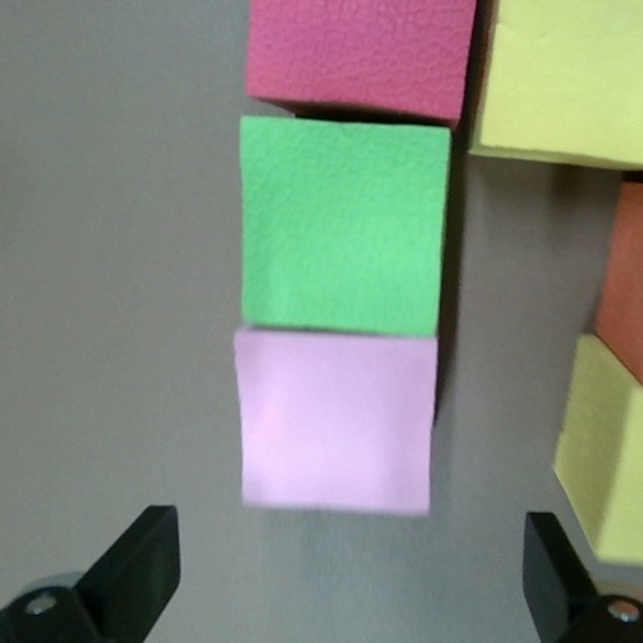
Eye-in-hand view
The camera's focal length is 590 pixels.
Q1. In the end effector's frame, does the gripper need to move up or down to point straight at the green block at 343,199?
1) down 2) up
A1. 2)

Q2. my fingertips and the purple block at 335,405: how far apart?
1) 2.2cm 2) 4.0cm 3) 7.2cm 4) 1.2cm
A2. 2)

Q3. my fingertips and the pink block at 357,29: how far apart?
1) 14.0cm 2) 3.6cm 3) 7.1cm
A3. 1)

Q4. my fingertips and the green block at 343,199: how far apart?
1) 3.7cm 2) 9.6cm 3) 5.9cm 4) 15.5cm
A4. 2)

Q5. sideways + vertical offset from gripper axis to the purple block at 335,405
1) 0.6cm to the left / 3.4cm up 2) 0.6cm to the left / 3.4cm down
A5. 1)

